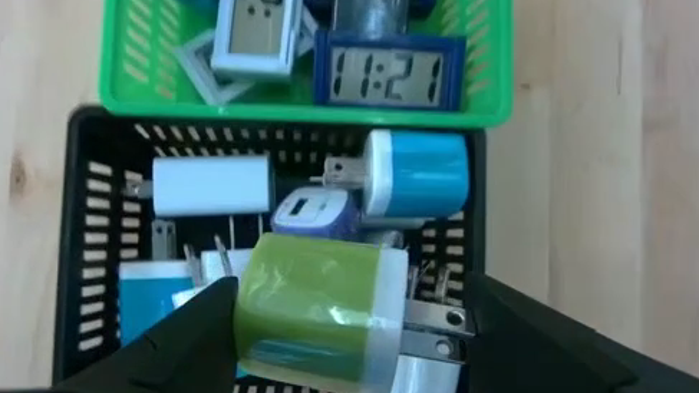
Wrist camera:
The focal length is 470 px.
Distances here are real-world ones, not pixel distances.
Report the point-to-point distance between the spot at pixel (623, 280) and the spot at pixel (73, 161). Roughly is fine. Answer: About 0.25m, straight-line.
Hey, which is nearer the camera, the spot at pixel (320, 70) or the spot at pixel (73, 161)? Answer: The spot at pixel (73, 161) is nearer.
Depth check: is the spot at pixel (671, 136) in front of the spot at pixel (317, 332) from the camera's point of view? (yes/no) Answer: no
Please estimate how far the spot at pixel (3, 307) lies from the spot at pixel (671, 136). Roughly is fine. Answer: ~0.33m
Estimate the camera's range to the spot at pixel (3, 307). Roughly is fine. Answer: Estimated at 0.20m.
